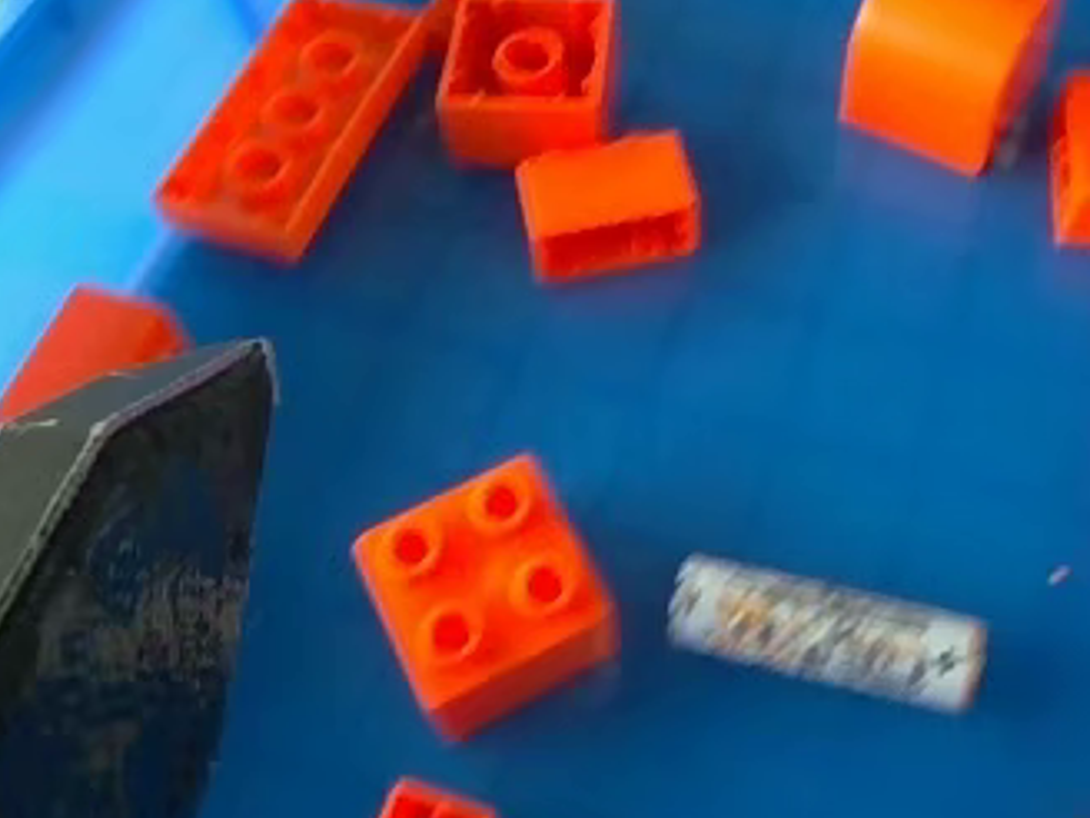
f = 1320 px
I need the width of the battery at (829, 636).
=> ~1.5 cm
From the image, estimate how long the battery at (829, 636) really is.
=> ~4.5 cm
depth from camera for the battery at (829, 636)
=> ~19.2 cm
